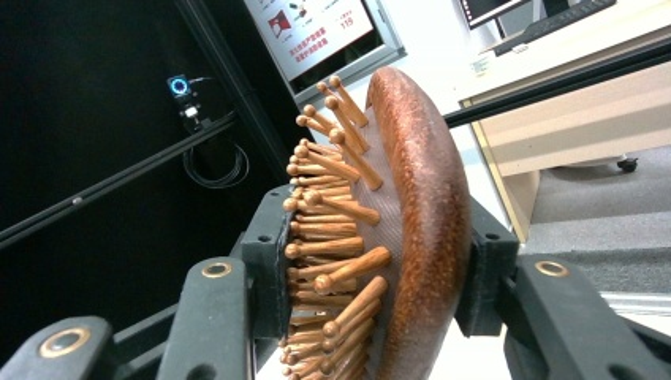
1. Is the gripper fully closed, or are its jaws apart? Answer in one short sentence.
The gripper's jaws are apart, not fully closed.
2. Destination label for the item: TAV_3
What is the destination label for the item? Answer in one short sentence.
The destination label is TAV_3.
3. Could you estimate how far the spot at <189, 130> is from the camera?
1.35 meters
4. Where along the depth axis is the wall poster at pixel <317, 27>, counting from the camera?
1.35 meters
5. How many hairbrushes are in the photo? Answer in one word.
One
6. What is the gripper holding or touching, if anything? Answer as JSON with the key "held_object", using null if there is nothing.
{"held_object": "wooden hairbrush"}
